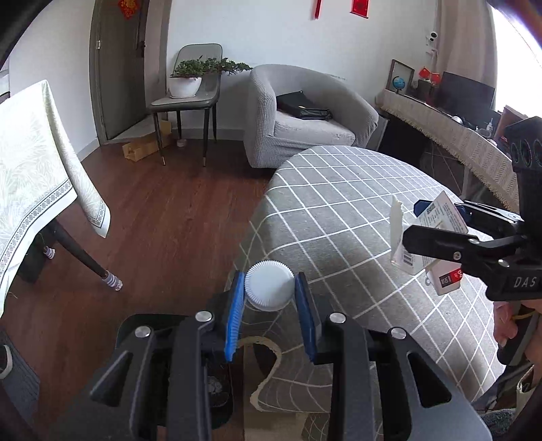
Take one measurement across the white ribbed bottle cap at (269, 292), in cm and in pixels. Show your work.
Physical span: about 3.1 cm
Endpoints: (269, 260), (269, 311)
Span in pixels = 311 - 260 = 51 px
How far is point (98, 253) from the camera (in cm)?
69.3
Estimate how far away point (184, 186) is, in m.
1.09
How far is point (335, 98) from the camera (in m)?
1.14
